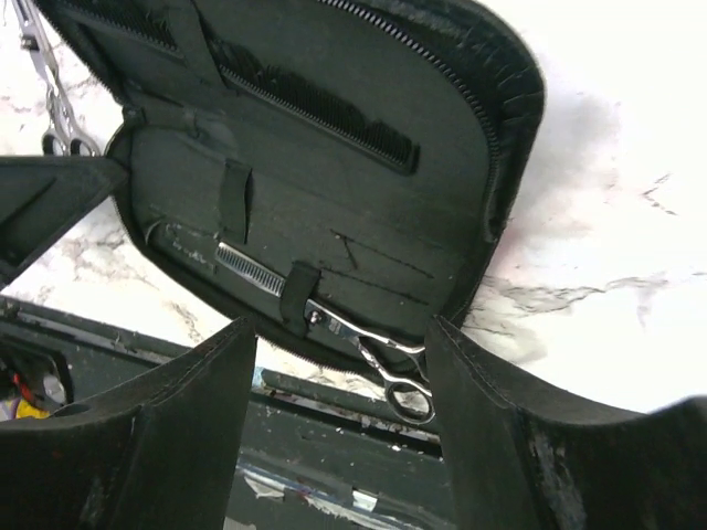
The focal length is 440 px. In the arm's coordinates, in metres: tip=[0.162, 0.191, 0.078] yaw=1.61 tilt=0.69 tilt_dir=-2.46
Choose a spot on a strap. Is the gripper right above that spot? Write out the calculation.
Strap: pixel (303, 278)
Going straight down, the gripper lands at: (401, 269)
Offset right in the image ≈ -0.053 m
Offset up in the image ≈ -0.013 m
Image right, in the arm's axes = (cos(yaw), sin(yaw)) = (cos(1.61), sin(1.61)) = (-0.039, 0.999)
Image up, in the arm's axes = (-sin(yaw), cos(yaw)) = (-0.999, -0.039)
Move = offset right * image right + offset up * image up = -0.053 * (-0.039, 0.999) + (-0.013) * (-0.999, -0.039) = (0.015, -0.052) m
Goal = tip + move = (0.162, 0.191) + (0.015, -0.052) = (0.177, 0.139) m
Distance to move = sqrt(0.015^2 + (-0.052)^2) = 0.054 m
Lined up (within 0.02 m)? 0.054 >= 0.02, so no
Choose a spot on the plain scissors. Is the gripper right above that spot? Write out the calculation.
Plain scissors: pixel (64, 138)
Going straight down, the gripper lands at: (401, 269)
Offset right in the image ≈ -0.230 m
Offset up in the image ≈ 0.056 m
Image right, in the arm's axes = (cos(yaw), sin(yaw)) = (cos(1.61), sin(1.61)) = (-0.039, 0.999)
Image up, in the arm's axes = (-sin(yaw), cos(yaw)) = (-0.999, -0.039)
Move = offset right * image right + offset up * image up = -0.230 * (-0.039, 0.999) + 0.056 * (-0.999, -0.039) = (-0.047, -0.232) m
Goal = tip + move = (0.162, 0.191) + (-0.047, -0.232) = (0.115, -0.041) m
Distance to move = sqrt((-0.047)^2 + (-0.232)^2) = 0.237 m
Lined up (within 0.02 m)? 0.237 >= 0.02, so no
